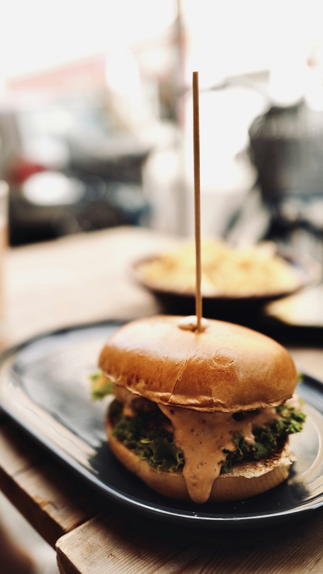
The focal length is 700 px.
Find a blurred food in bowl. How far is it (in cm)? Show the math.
Pixel: (224, 270)
Edge pixels: (137, 268), (298, 273)
Size in pixels = √((298 - 137)² + (273 - 268)²) = 161 px
Real size ≈ 14.6 cm
Distance from the camera = focal length × real size / size in pixels = 700 × 14.6 / 161 = 63.5 cm
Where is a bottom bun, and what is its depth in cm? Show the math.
Pixel: (221, 486)
Edge pixels: (114, 454), (284, 480)
Size in pixels = √((284 - 114)² + (480 - 454)²) = 172 px
Real size ≈ 9.1 cm
Distance from the camera = focal length × real size / size in pixels = 700 × 9.1 / 172 = 37.0 cm
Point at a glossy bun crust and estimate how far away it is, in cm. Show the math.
Pixel: (199, 365)
Edge pixels: (101, 353), (296, 379)
Size in pixels = √((296 - 101)² + (379 - 353)²) = 197 px
Real size ≈ 10.9 cm
Distance from the camera = focal length × real size / size in pixels = 700 × 10.9 / 197 = 38.7 cm
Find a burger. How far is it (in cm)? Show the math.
Pixel: (200, 406)
Edge pixels: (101, 354), (293, 458)
Size in pixels = √((293 - 101)² + (458 - 354)²) = 218 px
Real size ≈ 11.9 cm
Distance from the camera = focal length × real size / size in pixels = 700 × 11.9 / 218 = 38.2 cm
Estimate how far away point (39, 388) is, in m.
0.492
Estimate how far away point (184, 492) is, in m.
0.366
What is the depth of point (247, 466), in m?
0.374
